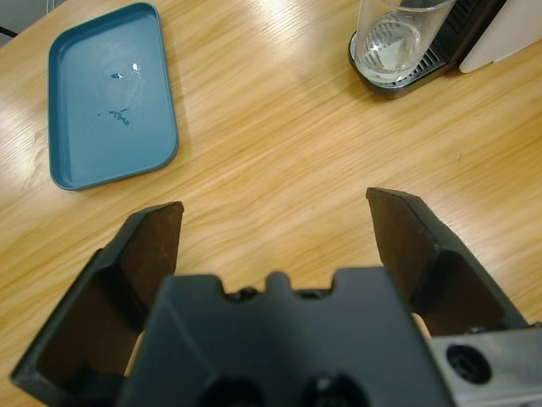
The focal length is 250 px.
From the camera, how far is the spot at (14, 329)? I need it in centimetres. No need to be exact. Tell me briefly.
About 30 cm.
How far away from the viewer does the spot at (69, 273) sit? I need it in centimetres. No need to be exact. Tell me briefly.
Somewhere near 30 cm.
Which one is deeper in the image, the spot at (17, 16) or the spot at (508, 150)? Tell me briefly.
The spot at (17, 16).
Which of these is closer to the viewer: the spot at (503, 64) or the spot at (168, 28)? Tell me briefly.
The spot at (503, 64).
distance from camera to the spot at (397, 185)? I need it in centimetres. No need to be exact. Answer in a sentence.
The spot at (397, 185) sits about 26 cm away.
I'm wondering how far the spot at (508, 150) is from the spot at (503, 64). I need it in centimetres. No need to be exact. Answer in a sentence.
My estimate is 10 cm.
